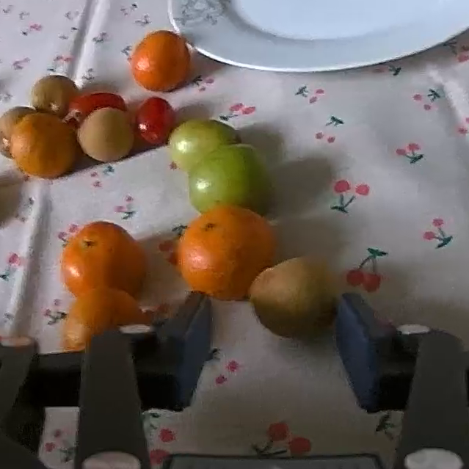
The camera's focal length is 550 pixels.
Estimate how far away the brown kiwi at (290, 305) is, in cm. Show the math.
Actual size ≈ 2.6 cm
Endpoints: (282, 337), (304, 257)
Size in the image = √((304 - 282)² + (337 - 257)²) = 83 px
Distance from the camera = focal length · actual size / size in the image = 550 · 2.6 / 83 = 17.2 cm
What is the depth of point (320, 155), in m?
0.23
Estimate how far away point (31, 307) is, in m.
0.21
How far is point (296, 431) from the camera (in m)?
0.15
